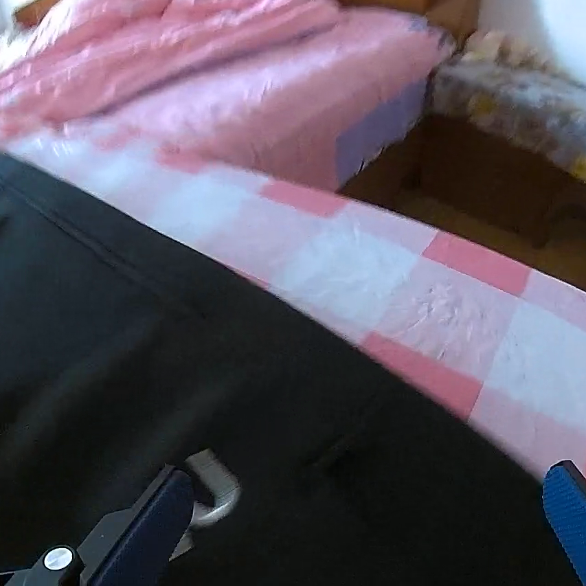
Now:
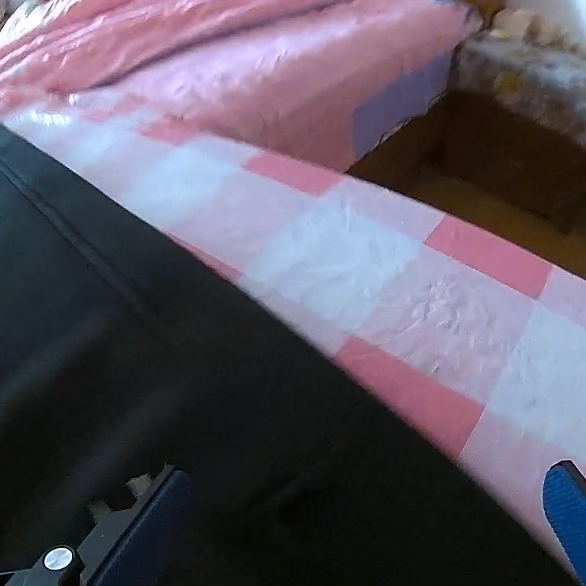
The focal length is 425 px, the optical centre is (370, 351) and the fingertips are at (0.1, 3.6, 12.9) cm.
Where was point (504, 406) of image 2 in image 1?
[499, 381]
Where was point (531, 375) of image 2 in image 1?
[519, 356]
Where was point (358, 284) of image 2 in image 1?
[371, 290]
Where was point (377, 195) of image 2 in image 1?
[380, 216]
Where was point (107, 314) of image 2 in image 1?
[153, 322]
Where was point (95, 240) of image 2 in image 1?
[132, 259]
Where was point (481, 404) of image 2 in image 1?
[481, 381]
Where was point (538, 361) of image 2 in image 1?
[525, 345]
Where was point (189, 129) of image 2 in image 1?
[193, 158]
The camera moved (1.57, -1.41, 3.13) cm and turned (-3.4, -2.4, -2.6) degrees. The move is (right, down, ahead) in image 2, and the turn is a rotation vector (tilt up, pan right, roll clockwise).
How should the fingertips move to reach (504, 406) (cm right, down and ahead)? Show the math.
Match in image 1: (499, 381)
Lens distortion: small
With the camera's turn undone = (499, 381) rotated by (3.4, 2.4, 2.6) degrees = (517, 362)
Parallax in y = 362 − 406 = -44 px
Pixels from centre = 362 − 351 = 11 px
Depth = (focal length × move down − pixels from centre × move ahead) / parallax = (425 × (-1.41) − 11 × 3.13) / (-44) = (-599.25 − 34.43) / (-44) = -633.68 / (-44) = 14.4 cm
Right of the camera ≈ 4.7 cm
Down from the camera ≈ 1.9 cm
From the fingertips = (right, down, depth) − fingertips = (4.7, 1.9, 14.4) − (0.1, 3.6, 12.9) = (4.6, -1.7, 1.5) cm
Between the fingers? no
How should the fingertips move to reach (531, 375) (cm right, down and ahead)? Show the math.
Match in image 1: (519, 356)
Lens distortion: small
With the camera's turn undone = (519, 356) rotated by (3.4, 2.4, 2.6) degrees = (540, 338)
Parallax in y = 338 − 375 = -37 px
Pixels from centre = 338 − 351 = -13 px
Depth = (focal length × move down − pixels from centre × move ahead) / parallax = (425 × (-1.41) − (-13) × 3.13) / (-37) = (-599.25 − (-40.69)) / (-37) = -558.56 / (-37) = 15.1 cm
Right of the camera ≈ 6.0 cm
Down from the camera ≈ 0.9 cm
From the fingertips = (right, down, depth) − fingertips = (6.0, 0.9, 15.1) − (0.1, 3.6, 12.9) = (5.9, -2.7, 2.2) cm
Between the fingers? no
